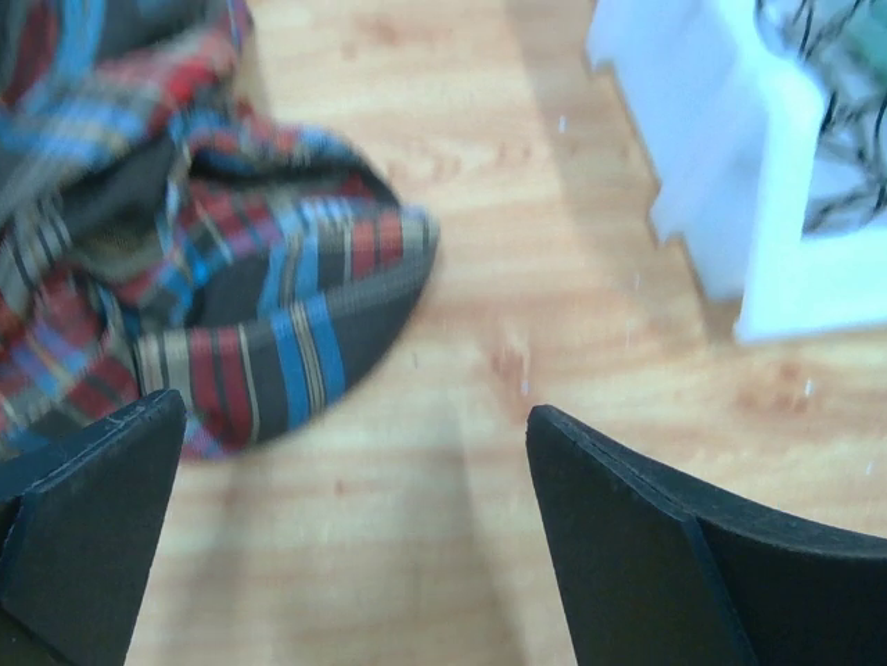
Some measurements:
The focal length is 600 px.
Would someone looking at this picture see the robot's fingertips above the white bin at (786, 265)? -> No.
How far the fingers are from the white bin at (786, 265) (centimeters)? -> About 12.6 centimeters from the white bin at (786, 265).
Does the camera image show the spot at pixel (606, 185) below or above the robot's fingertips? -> In the camera image, the spot at pixel (606, 185) is above the robot's fingertips.
